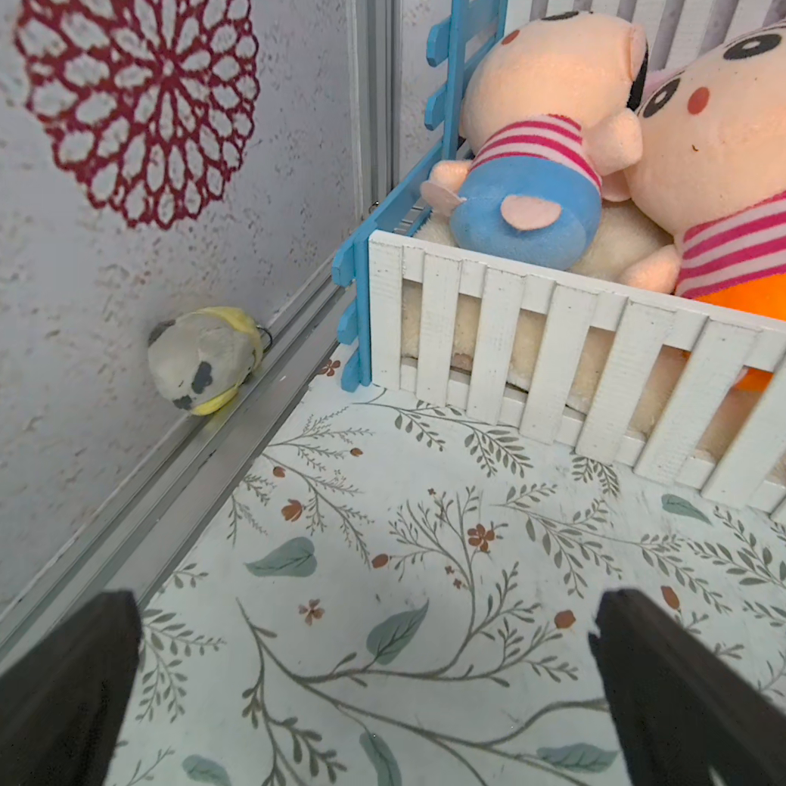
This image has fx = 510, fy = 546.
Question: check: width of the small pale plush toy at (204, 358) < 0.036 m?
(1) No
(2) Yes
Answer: (1) No

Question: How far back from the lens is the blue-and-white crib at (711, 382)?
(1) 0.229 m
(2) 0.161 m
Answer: (1) 0.229 m

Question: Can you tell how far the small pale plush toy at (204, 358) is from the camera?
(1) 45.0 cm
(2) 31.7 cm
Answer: (2) 31.7 cm

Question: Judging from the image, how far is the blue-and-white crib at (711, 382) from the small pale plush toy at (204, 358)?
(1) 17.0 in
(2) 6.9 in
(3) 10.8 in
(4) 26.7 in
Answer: (3) 10.8 in

